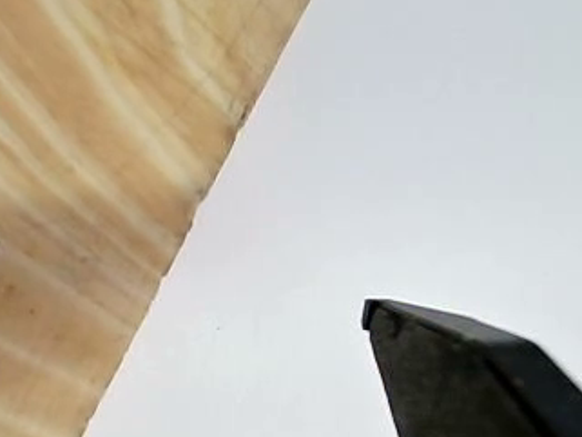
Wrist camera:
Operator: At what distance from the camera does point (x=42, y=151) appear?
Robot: About 10.1 cm
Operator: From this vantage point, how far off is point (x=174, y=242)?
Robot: About 12.1 cm
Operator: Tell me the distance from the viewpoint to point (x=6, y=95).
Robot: About 9.6 cm
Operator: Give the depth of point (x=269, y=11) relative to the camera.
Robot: About 13.6 cm
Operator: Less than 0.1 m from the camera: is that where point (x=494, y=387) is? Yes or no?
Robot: Yes
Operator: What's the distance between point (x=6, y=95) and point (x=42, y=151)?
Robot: About 1.2 cm
